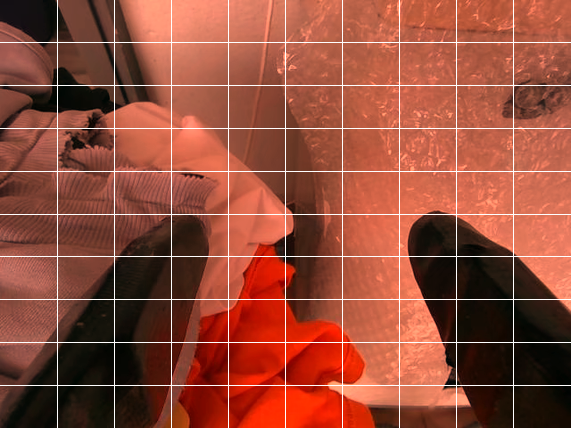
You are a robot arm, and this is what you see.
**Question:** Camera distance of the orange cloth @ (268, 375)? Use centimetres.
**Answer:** ~18.9 centimeters

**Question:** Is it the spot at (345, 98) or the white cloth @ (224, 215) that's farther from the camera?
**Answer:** the white cloth @ (224, 215)

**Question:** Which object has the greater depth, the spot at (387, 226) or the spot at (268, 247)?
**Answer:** the spot at (268, 247)

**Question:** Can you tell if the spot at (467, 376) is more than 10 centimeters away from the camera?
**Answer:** nope

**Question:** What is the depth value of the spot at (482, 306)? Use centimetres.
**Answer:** ~6.9 centimeters

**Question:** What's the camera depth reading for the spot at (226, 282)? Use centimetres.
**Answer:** ~22.6 centimeters

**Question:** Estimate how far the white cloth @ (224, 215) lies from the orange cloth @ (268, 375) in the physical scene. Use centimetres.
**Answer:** ~9.6 centimeters

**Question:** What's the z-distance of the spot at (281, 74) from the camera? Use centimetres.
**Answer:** ~20.8 centimeters

